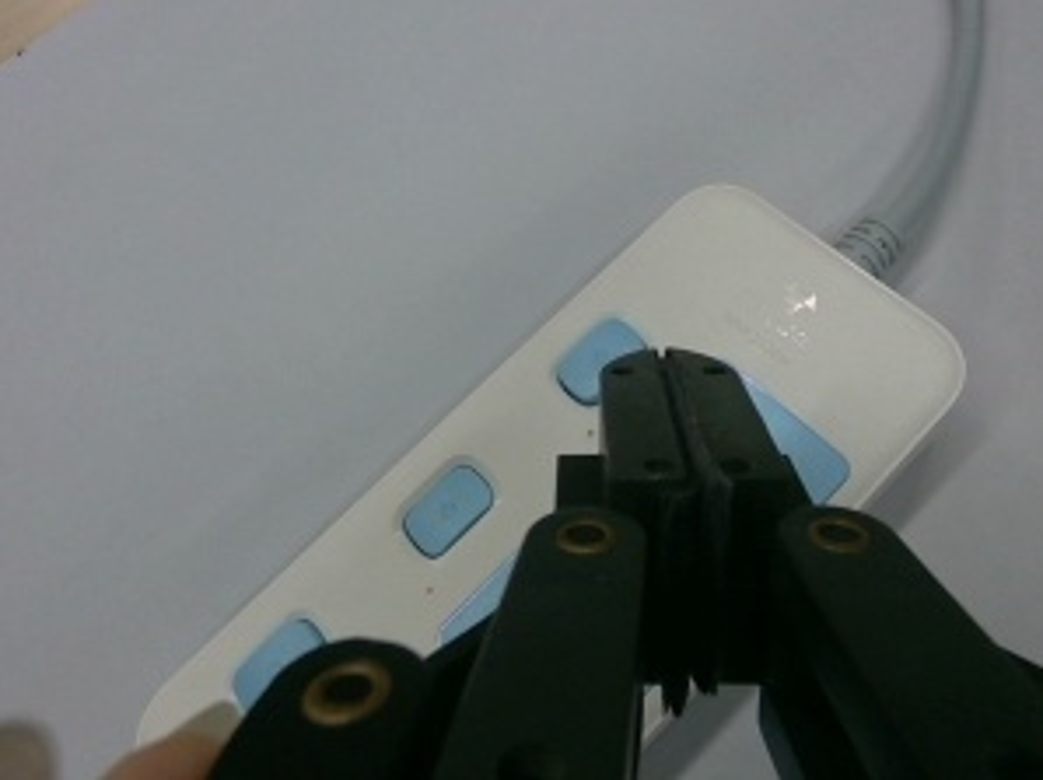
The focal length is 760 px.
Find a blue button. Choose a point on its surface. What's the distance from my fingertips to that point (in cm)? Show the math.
Where the fingertips would meet: at (667, 411), depth ~ 11.4 cm
Blue button: at (456, 501), depth ~ 14.9 cm
Ahead = object depth - fingertip depth = 14.9 - 11.4 = 3.5 cm
Right of the fingertips ~ -3.8 cm
Down from the fingertips ~ 2.0 cm
Distance = sqrt(ahead**2 + right**2 + down**2) = sqrt(3.5**2 + (-3.8)**2 + 2.0**2) = 5.5 cm
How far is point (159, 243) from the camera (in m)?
0.231
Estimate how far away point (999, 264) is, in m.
0.182
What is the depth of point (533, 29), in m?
0.239
